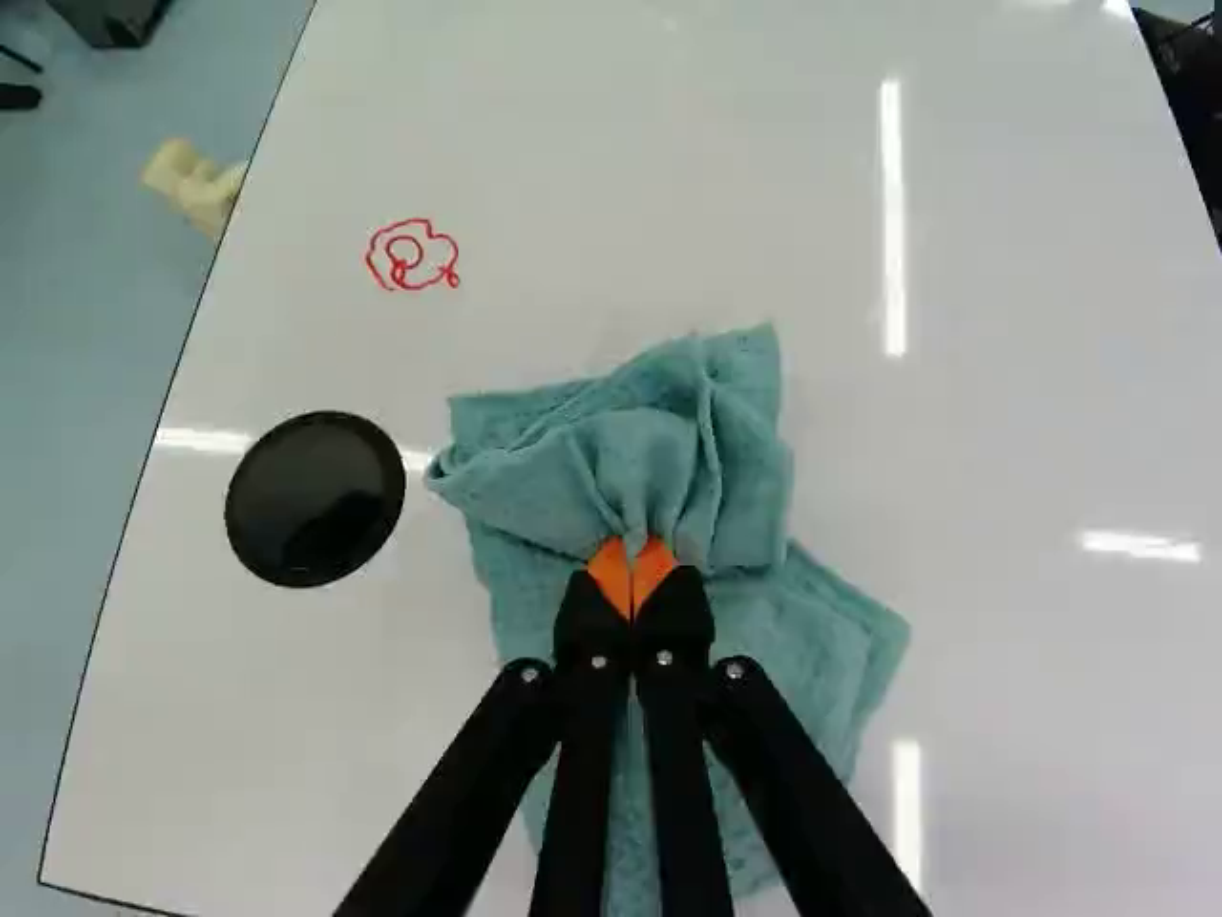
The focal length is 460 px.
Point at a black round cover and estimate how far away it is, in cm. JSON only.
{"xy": [316, 499], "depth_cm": 22.6}
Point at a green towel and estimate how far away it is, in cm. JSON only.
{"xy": [659, 478], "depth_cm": 16.5}
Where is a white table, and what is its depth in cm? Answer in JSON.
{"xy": [573, 172], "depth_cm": 27.3}
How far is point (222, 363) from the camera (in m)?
0.25
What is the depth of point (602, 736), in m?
0.11
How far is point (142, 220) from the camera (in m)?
1.18
